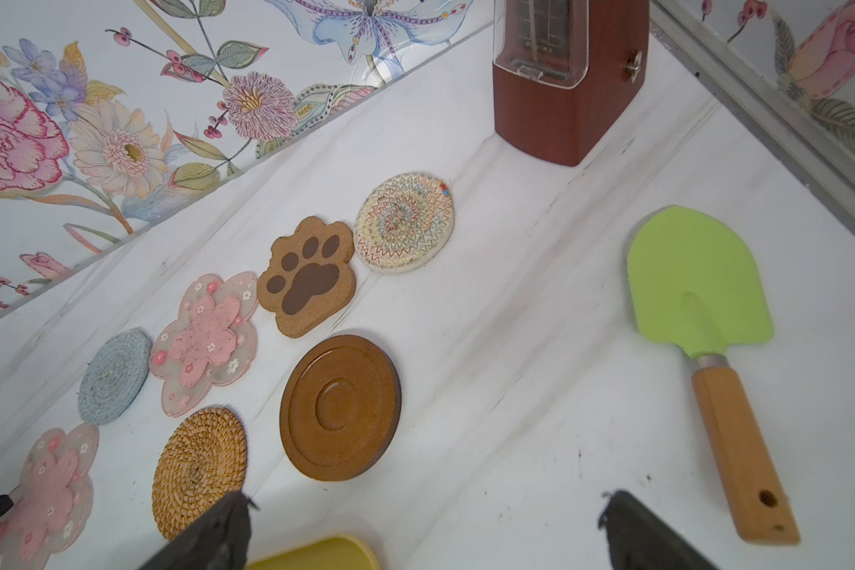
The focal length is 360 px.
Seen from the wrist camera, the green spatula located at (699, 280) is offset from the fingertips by 18.4 centimetres right.
